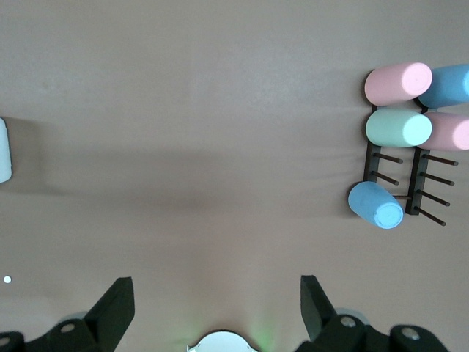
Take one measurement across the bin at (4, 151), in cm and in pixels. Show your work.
Actual size ≈ 12.3 cm
Edges: (6, 124), (6, 181)
Size in the image = 181 − 124 = 57 px
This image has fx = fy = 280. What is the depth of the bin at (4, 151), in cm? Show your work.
Distance = focal length × actual size / size in the image = 280 × 12.3 / 57 = 60.4 cm
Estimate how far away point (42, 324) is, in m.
0.721
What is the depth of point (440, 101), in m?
0.531
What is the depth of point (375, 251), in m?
0.672
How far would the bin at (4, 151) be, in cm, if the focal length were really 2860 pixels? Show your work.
Distance = focal length × actual size / size in the image = 2860 × 12.3 / 57 = 617.2 cm
